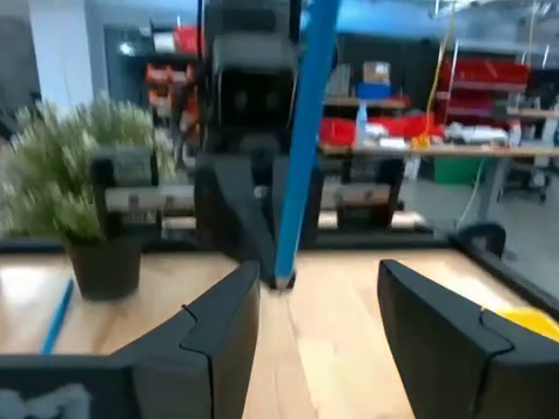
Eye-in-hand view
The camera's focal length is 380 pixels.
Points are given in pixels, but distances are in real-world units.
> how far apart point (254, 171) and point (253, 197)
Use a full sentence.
Point (254, 171) and point (253, 197) sit about 2.4 cm from each other.
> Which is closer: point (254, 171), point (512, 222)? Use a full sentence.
Of point (254, 171) and point (512, 222), the lower depth value goes to point (254, 171).
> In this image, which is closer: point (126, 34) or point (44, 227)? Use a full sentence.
Between point (126, 34) and point (44, 227), the lens is nearest to point (44, 227).
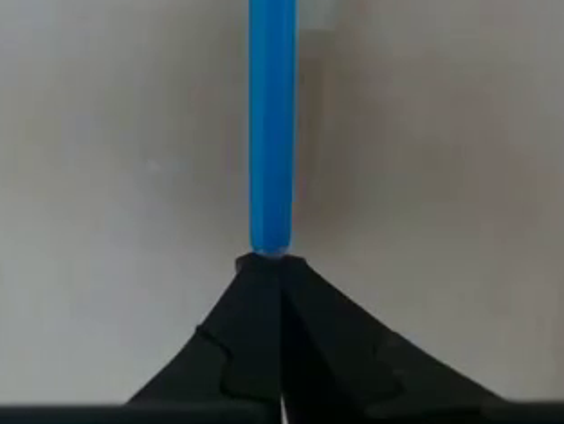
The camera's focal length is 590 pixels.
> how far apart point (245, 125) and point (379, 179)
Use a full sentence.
Point (245, 125) and point (379, 179) sit about 2.8 cm from each other.
